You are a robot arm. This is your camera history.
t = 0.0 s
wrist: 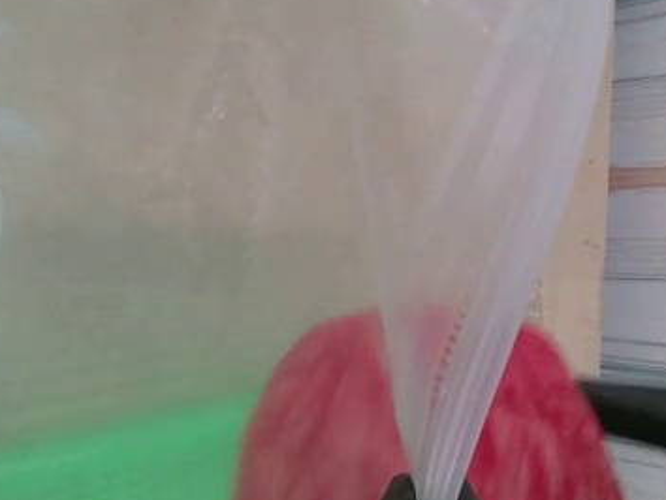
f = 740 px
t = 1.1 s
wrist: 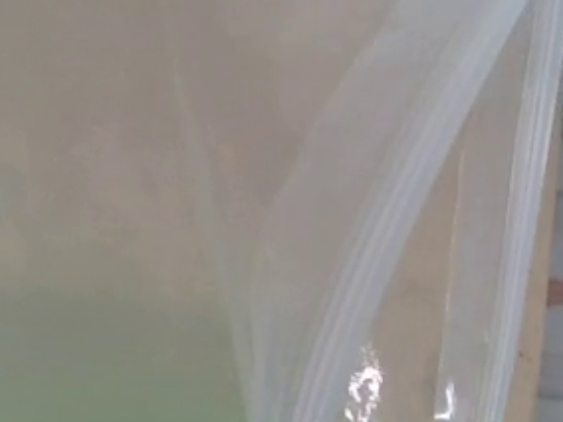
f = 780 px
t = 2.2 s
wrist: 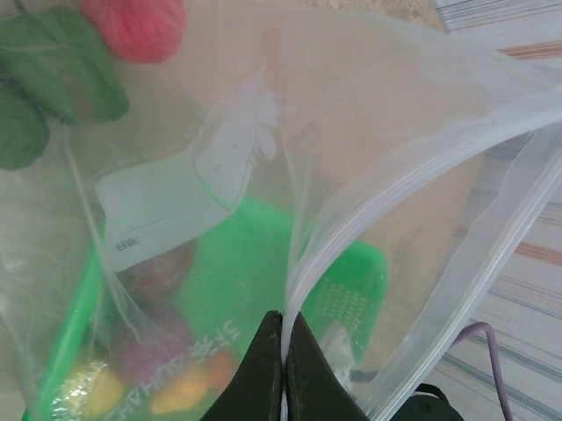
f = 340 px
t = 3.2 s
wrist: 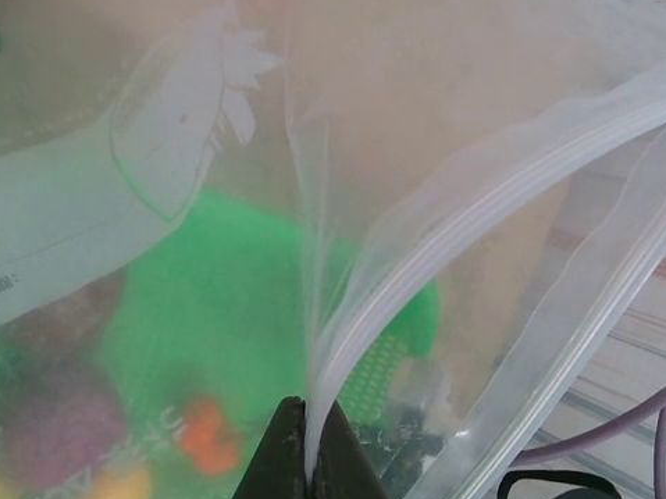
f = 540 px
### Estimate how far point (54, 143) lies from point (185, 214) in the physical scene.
It comes to 93 millimeters.

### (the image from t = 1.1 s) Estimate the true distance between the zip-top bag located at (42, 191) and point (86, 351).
They're about 84 millimeters apart.

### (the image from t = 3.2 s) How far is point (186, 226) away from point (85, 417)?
Roughly 138 millimeters in a straight line.

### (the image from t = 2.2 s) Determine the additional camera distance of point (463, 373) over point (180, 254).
Depth difference is 393 millimeters.

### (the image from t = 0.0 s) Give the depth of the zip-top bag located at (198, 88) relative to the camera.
About 404 millimeters from the camera.

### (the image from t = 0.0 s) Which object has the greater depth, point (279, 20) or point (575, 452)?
The more distant is point (279, 20).

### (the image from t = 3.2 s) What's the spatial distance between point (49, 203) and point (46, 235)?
Around 19 millimeters, point to point.

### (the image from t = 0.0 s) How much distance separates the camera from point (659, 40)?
Approximately 820 millimeters.

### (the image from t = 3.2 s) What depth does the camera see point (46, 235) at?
312 millimeters from the camera.

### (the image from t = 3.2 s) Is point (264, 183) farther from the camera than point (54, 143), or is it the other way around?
I think point (264, 183).

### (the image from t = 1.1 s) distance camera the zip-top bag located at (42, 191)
The camera is 387 millimeters from the zip-top bag located at (42, 191).

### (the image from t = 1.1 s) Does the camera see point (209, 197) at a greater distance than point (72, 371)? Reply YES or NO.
YES

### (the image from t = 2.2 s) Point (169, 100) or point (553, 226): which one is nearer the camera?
Pretty sure it's point (169, 100).

